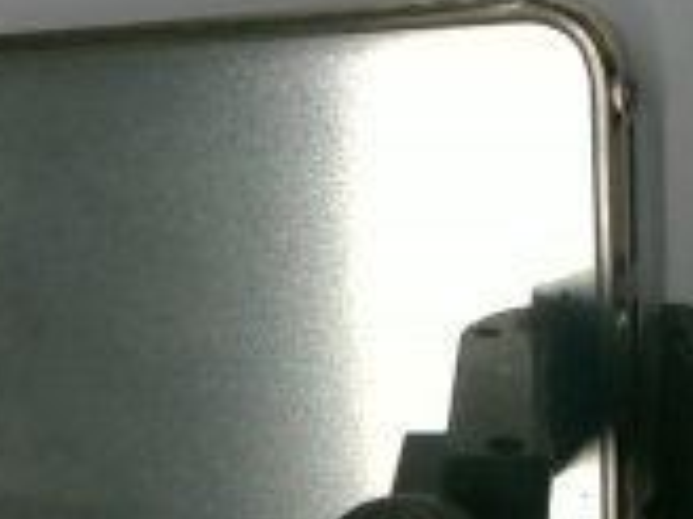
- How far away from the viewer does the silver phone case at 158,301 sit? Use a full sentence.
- The z-distance from the camera to the silver phone case at 158,301 is 136 mm.
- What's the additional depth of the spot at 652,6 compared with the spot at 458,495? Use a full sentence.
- Along the depth axis, the spot at 652,6 lies beyond the spot at 458,495 by 29 mm.
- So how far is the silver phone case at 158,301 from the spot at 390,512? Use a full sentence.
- The spot at 390,512 lies at a distance from the silver phone case at 158,301 of about 75 mm.
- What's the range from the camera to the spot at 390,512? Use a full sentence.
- The range from the camera to the spot at 390,512 is 68 mm.
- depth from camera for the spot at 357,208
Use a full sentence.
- The photo places the spot at 357,208 at a depth of 119 mm.
